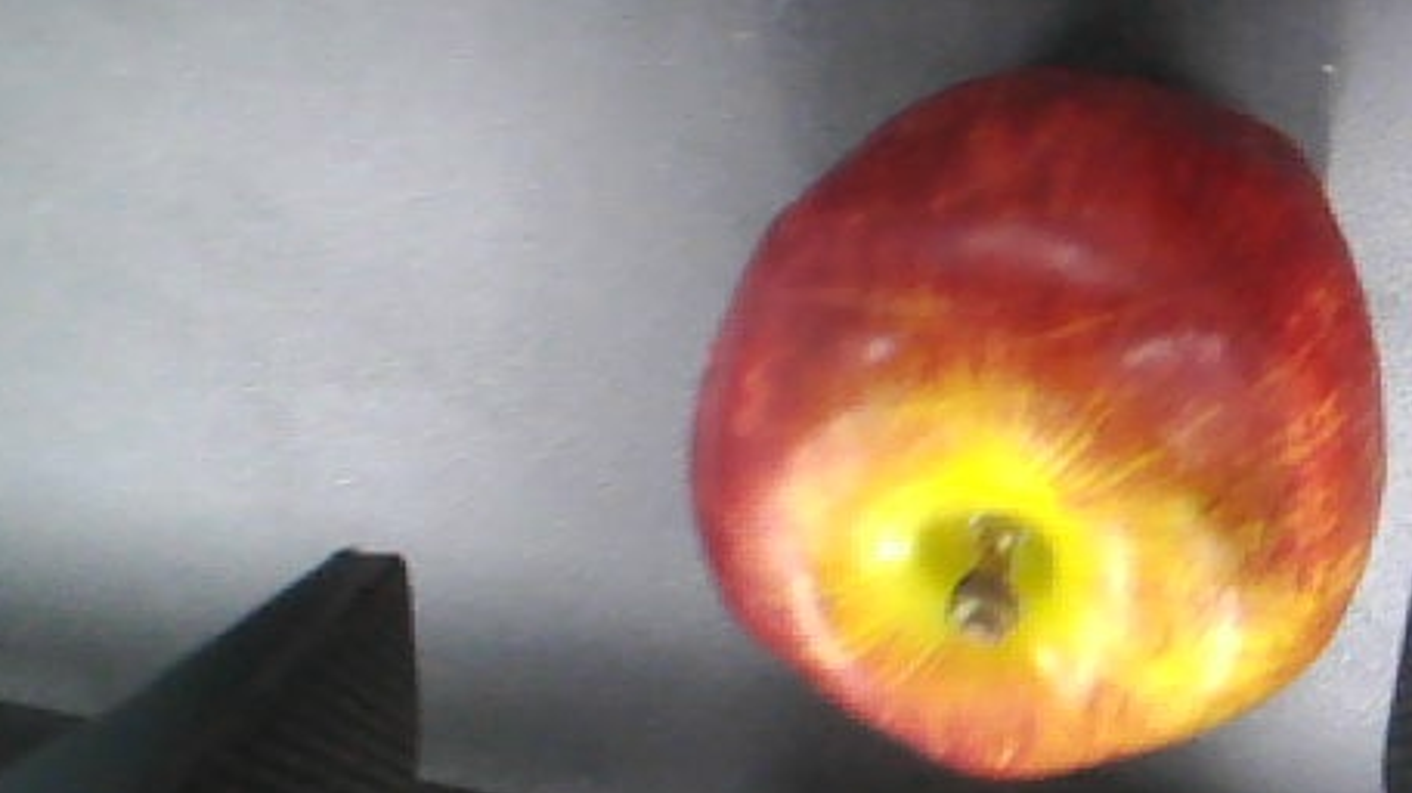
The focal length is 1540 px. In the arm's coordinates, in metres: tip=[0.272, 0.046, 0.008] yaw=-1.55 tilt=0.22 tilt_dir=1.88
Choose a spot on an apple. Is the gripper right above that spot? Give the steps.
Apple: pixel (1038, 416)
Where the gripper would land: (978, 513)
Offset right in the image: about 0.005 m
Offset up in the image: about 0.011 m
Image right, in the arm's axes = (cos(yaw), sin(yaw)) = (cos(-1.55), sin(-1.55)) = (0.021, -1.000)
Image up, in the arm's axes = (-sin(yaw), cos(yaw)) = (1.000, 0.021)
Move = offset right * image right + offset up * image up = 0.005 * (0.021, -1.000) + 0.011 * (1.000, 0.021) = (0.011, -0.005) m
Goal = tip + move = (0.272, 0.046) + (0.011, -0.005) = (0.283, 0.041) m
Distance to move = sqrt(0.011^2 + (-0.005)^2) = 0.012 m
Lined up (within 0.02 m)? 0.012 < 0.02, so yes
